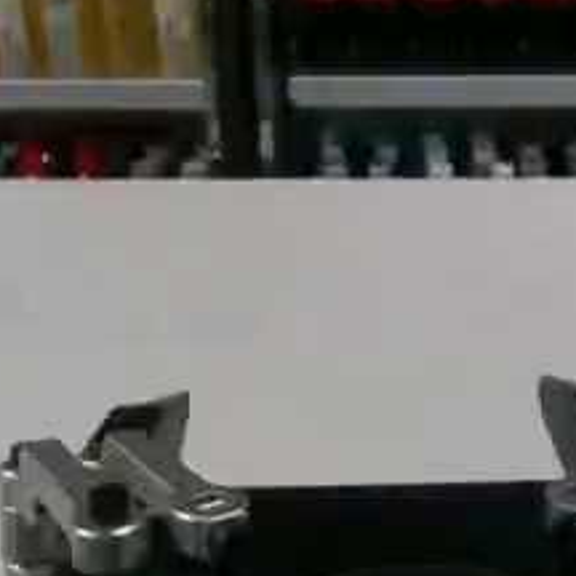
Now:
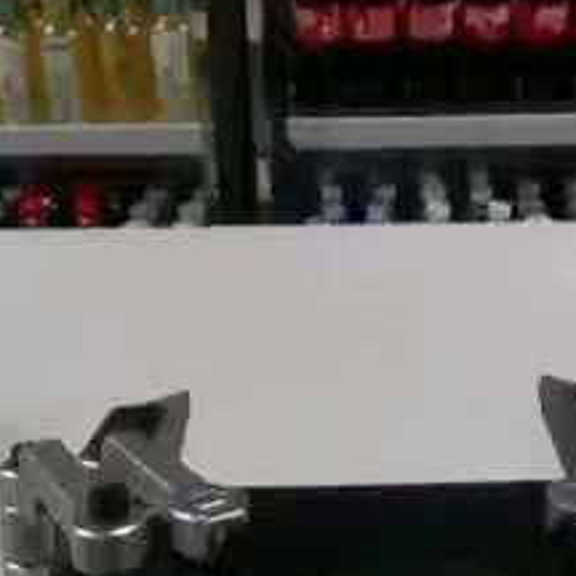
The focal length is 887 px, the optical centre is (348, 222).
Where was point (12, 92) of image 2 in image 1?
[10, 45]
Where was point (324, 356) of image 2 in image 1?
[330, 310]
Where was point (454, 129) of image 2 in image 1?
[458, 89]
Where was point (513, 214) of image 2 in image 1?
[515, 175]
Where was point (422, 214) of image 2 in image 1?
[424, 174]
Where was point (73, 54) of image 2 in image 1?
[75, 8]
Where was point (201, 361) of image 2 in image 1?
[207, 314]
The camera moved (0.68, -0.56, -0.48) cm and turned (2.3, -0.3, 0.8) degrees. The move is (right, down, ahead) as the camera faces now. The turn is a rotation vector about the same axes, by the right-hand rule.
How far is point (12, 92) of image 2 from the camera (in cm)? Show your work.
Match in image 1: (10, 45)
Lens distortion: small
Corrected for the turn = (10, 45) rotated by (-2.3, 0.3, -0.8) degrees = (15, 87)
Disparity in y = 87 - 92 = -5 px, too small to triangulate
Depth by eye: about 116.6 cm
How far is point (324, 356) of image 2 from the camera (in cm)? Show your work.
Match in image 1: (330, 310)
Lens distortion: small
Corrected for the turn = (330, 310) rotated by (-2.3, 0.3, -0.8) degrees = (336, 346)
Disparity in x = 336 - 324 = 12 px
Pixels from centre = 336 - 348 = -12 px
Depth = (focal length * move right - pixels from centre * move ahead) / disparity = (887 * 0.68 - (-12) * (-0.48)) / 12 = (603.16 - 5.76) / 12 = 597.4 / 12 = 49.8 cm
